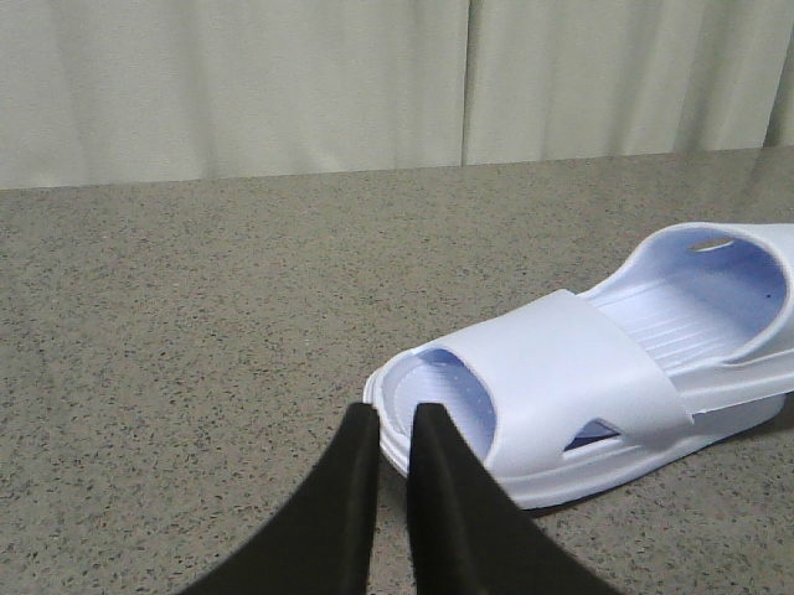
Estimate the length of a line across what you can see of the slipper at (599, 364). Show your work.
Real size ≈ 9.3 cm
Opposite edges: (567, 291), (647, 472)
Size in the image = sqrt((647 - 567)^2 + (472 - 291)^2) = 198 px
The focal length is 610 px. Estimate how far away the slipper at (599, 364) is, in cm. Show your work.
Distance from the camera = focal length * real size / size in the image = 610 * 9.3 / 198 = 28.7 cm
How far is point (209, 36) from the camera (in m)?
0.518
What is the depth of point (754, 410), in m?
0.306
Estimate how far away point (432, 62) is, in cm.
57.9
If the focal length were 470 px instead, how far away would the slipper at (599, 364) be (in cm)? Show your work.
Distance from the camera = focal length * real size / size in the image = 470 * 9.3 / 198 = 22.1 cm
